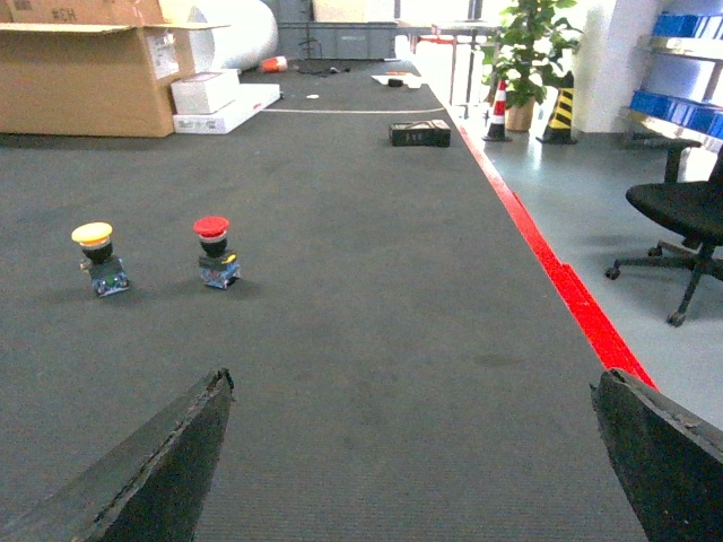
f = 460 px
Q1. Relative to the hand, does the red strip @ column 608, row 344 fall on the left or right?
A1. right

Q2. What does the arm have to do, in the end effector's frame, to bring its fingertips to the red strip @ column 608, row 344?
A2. 22.9 centimetres to the right, 21.7 centimetres down, 29.3 centimetres forward

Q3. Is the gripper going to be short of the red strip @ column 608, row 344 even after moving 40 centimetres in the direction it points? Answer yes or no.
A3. no

